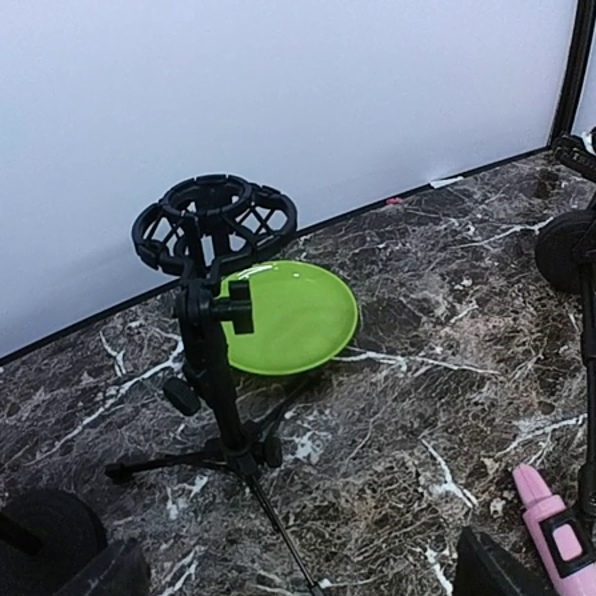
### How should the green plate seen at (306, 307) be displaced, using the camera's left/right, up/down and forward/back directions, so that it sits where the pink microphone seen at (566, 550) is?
right by 0.175 meters; down by 0.172 meters; back by 0.209 meters

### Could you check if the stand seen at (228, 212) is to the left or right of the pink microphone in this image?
left

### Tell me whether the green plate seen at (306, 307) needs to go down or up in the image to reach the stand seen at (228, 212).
up

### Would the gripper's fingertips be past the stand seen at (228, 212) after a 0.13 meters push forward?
no

